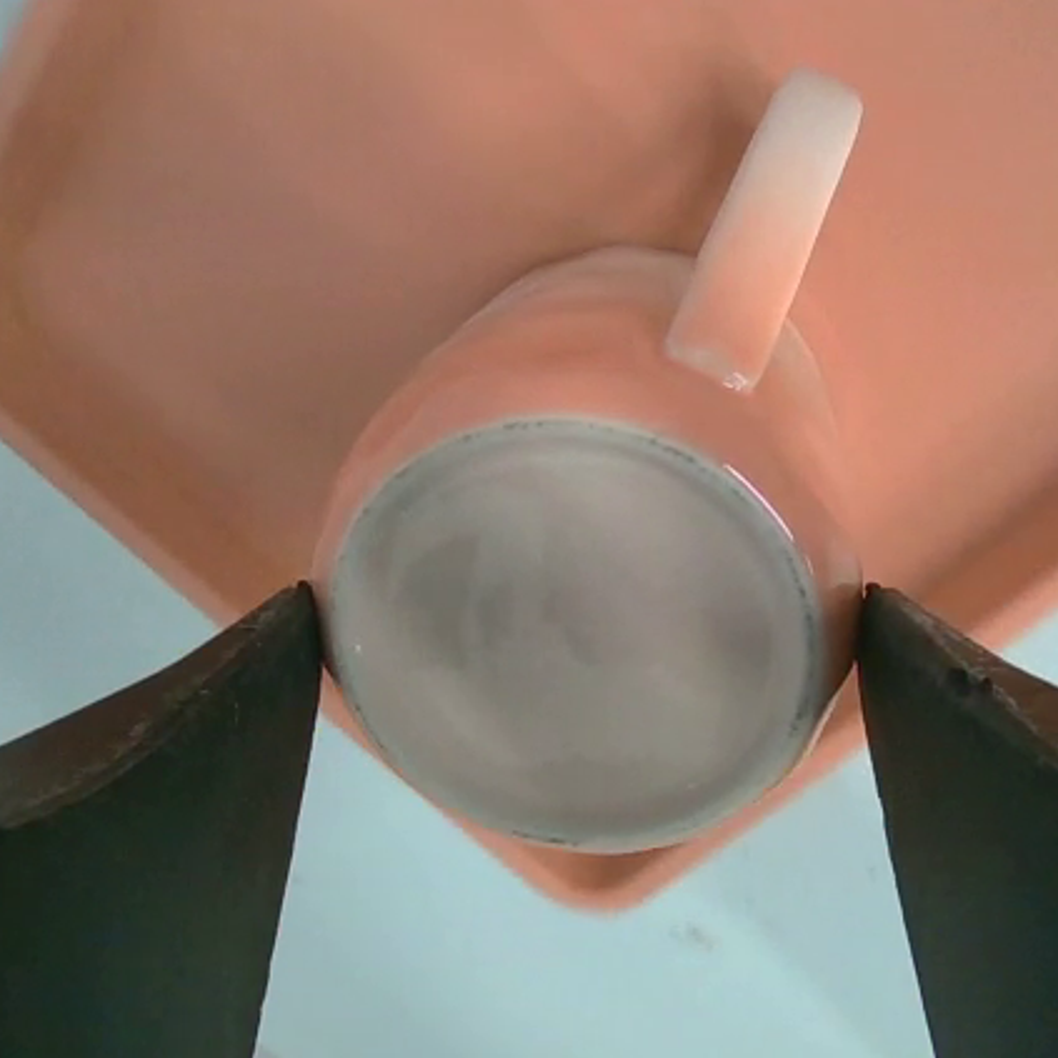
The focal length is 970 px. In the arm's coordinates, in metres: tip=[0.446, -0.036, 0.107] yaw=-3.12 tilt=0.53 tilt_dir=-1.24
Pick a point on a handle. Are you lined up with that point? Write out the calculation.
Handle: pixel (766, 226)
Going straight down, the gripper lands at: (592, 606)
Error right in the image ≈ 0.023 m
Error up in the image ≈ 0.056 m
Image right, in the arm's axes = (cos(yaw), sin(yaw)) = (cos(-3.12), sin(-3.12)) = (-1.000, -0.022)
Image up, in the arm's axes = (-sin(yaw), cos(yaw)) = (0.022, -1.000)
Move = error right * image right + error up * image up = 0.023 * (-1.000, -0.022) + 0.056 * (0.022, -1.000) = (-0.022, -0.057) m
Target = tip + move = (0.446, -0.036) + (-0.022, -0.057) = (0.424, -0.093) m
Distance to move = sqrt((-0.022)^2 + (-0.057)^2) = 0.061 m
Lined up (within 0.02 m)? 0.061 >= 0.02, so no
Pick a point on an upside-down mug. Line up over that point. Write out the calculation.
Upside-down mug: pixel (591, 576)
Going straight down, the gripper lands at: (592, 606)
Error right in the image ≈ 0.003 m
Error up in the image ≈ 0.015 m
Image right, in the arm's axes = (cos(yaw), sin(yaw)) = (cos(-3.12), sin(-3.12)) = (-1.000, -0.022)
Image up, in the arm's axes = (-sin(yaw), cos(yaw)) = (0.022, -1.000)
Move = error right * image right + error up * image up = 0.003 * (-1.000, -0.022) + 0.015 * (0.022, -1.000) = (-0.003, -0.015) m
Target = tip + move = (0.446, -0.036) + (-0.003, -0.015) = (0.443, -0.051) m
Distance to move = sqrt((-0.003)^2 + (-0.015)^2) = 0.015 m
Already lined up (within 0.02 m)? 0.015 < 0.02, so yes
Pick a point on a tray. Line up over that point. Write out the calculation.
Tray: pixel (428, 138)
Going straight down, the gripper lands at: (592, 606)
Error right in the image ≈ -0.048 m
Error up in the image ≈ 0.066 m
Image right, in the arm's axes = (cos(yaw), sin(yaw)) = (cos(-3.12), sin(-3.12)) = (-1.000, -0.022)
Image up, in the arm's axes = (-sin(yaw), cos(yaw)) = (0.022, -1.000)
Move = error right * image right + error up * image up = -0.048 * (-1.000, -0.022) + 0.066 * (0.022, -1.000) = (0.049, -0.065) m
Target = tip + move = (0.446, -0.036) + (0.049, -0.065) = (0.495, -0.101) m
Distance to move = sqrt(0.049^2 + (-0.065)^2) = 0.081 m
Already lined up (within 0.02 m)? 0.081 >= 0.02, so no
